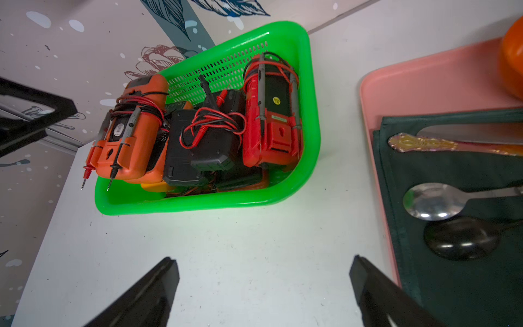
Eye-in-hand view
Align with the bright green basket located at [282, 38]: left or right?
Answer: Right
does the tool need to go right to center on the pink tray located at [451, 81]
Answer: Yes
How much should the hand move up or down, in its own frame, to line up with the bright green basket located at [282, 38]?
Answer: 12.1cm up
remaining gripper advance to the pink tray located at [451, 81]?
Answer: 20.4cm
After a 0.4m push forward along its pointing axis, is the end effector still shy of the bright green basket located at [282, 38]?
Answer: No
